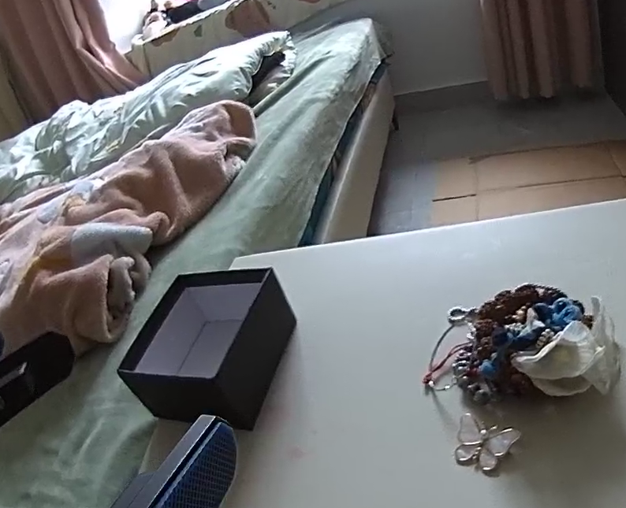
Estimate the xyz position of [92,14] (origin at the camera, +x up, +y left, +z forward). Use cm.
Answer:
(106.4, 106.6, 186.4)

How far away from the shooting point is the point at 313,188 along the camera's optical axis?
829 mm

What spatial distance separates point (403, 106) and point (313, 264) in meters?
1.56

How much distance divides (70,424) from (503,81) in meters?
1.66

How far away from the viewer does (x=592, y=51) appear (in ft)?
4.86

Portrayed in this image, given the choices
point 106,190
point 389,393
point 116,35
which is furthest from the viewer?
point 116,35

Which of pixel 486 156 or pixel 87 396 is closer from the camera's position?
pixel 87 396

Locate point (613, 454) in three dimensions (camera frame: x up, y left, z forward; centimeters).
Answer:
(-11.4, -16.3, 21.7)

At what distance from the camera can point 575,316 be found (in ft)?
0.91

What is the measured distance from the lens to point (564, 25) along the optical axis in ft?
4.64

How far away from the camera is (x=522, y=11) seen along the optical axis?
139.7cm

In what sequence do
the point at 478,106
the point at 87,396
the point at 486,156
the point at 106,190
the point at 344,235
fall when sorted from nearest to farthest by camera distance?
1. the point at 87,396
2. the point at 106,190
3. the point at 344,235
4. the point at 486,156
5. the point at 478,106

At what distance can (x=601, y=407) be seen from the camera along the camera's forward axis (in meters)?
0.24

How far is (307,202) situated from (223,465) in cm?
69.5

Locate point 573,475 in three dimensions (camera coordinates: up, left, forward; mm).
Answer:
(-124, -139, 220)

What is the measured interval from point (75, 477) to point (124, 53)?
211.4 centimetres

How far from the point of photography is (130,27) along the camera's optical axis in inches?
83.01

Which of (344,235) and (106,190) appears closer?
(106,190)

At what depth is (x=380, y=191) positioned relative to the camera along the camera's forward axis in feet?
4.85

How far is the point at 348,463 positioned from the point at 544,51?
162.6 centimetres

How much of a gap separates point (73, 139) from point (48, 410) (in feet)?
3.14

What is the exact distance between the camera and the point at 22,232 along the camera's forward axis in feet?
2.30
